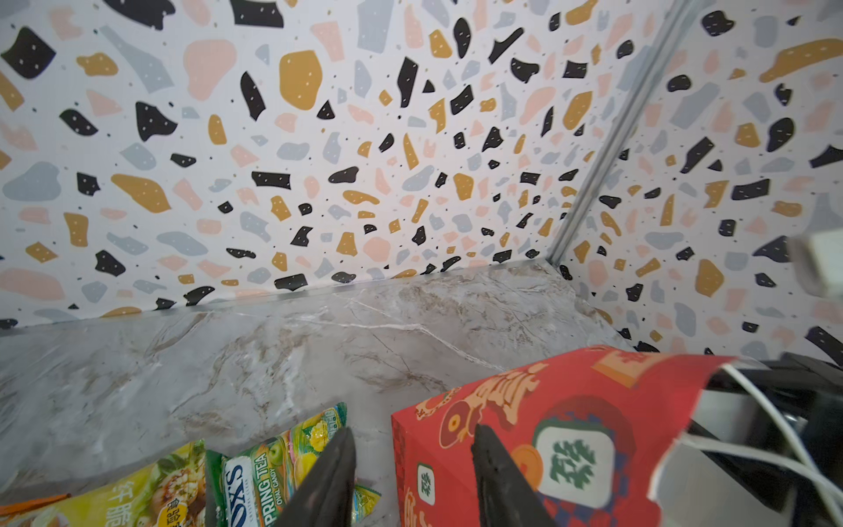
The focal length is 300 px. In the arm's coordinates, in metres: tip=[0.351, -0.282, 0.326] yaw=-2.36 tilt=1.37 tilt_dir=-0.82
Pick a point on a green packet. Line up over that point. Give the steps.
Green packet: at (259, 478)
Where the gripper would land: below the image
Error right in the image ~ -0.121 m
Error up in the image ~ 0.080 m
Image right, in the arm's axes = (cos(yaw), sin(yaw)) = (cos(-2.36), sin(-2.36)) = (-0.710, -0.704)
Image up, in the arm's axes = (-sin(yaw), cos(yaw)) = (0.704, -0.710)
Move = error right * image right + error up * image up = -0.121 * (-0.710, -0.704) + 0.080 * (0.704, -0.710) = (0.142, 0.028) m
New position = tip + move = (0.351, -0.282) + (0.142, 0.028) = (0.493, -0.254) m
Length of the move = sqrt(0.142**2 + 0.028**2) = 0.145 m
Lined up to begin with (within 0.02 m)? 0.145 >= 0.02, so no
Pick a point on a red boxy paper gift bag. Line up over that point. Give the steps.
Red boxy paper gift bag: at (586, 414)
Where the gripper would land: below the image
Error right in the image ~ 0.105 m
Error up in the image ~ 0.042 m
Image right, in the arm's axes = (cos(yaw), sin(yaw)) = (cos(-2.36), sin(-2.36)) = (-0.710, -0.704)
Image up, in the arm's axes = (-sin(yaw), cos(yaw)) = (0.704, -0.710)
Move = error right * image right + error up * image up = 0.105 * (-0.710, -0.704) + 0.042 * (0.704, -0.710) = (-0.045, -0.104) m
New position = tip + move = (0.351, -0.282) + (-0.045, -0.104) = (0.306, -0.386) m
Length of the move = sqrt((-0.045)**2 + (-0.104)**2) = 0.113 m
Lined up to begin with (within 0.02 m)? 0.113 >= 0.02, so no
